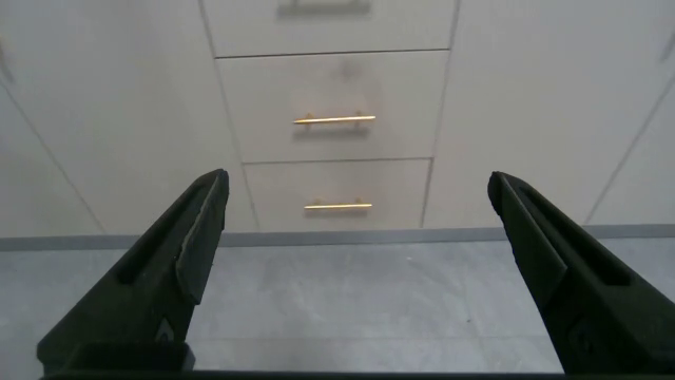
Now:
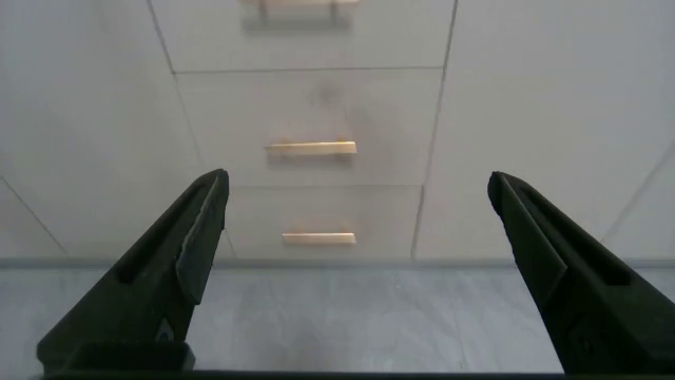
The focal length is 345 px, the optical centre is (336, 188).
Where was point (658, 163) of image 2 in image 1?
[642, 134]
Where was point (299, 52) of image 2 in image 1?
[326, 34]
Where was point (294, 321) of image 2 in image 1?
[315, 286]
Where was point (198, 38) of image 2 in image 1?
[240, 23]
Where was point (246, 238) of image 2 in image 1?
[269, 212]
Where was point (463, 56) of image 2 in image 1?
[468, 37]
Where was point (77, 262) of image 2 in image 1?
[110, 239]
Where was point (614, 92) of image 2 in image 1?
[599, 68]
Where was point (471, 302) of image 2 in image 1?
[477, 268]
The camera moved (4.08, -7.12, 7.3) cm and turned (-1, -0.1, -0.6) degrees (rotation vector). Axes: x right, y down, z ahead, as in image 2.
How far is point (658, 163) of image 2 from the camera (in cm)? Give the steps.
Match in image 1: (642, 134)
Lens distortion: small
Without the rotation = (642, 134) rotated by (1, 0.1, 0.6) degrees = (645, 131)
Shift in y = 131 - 163 = -32 px
Pixels from centre = 131 - 188 = -57 px
Depth = (focal length · move down - pixels from centre · move ahead) / shift = (345 · (-7.12) - (-57) · 7.3) / (-32) = (-2456.4 - (-416.1)) / (-32) = -2040.3 / (-32) = 63.8 cm
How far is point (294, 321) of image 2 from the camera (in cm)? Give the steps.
Match in image 1: (315, 286)
Lens distortion: small
Without the rotation = (315, 286) rotated by (1, 0.1, 0.6) degrees = (315, 279)
Shift in y = 279 - 321 = -42 px
Pixels from centre = 279 - 188 = 91 px
Depth = (focal length · move down - pixels from centre · move ahead) / shift = (345 · (-7.12) - 91 · 7.3) / (-42) = (-2456.4 - 664.3) / (-42) = -3120.7 / (-42) = 74.3 cm
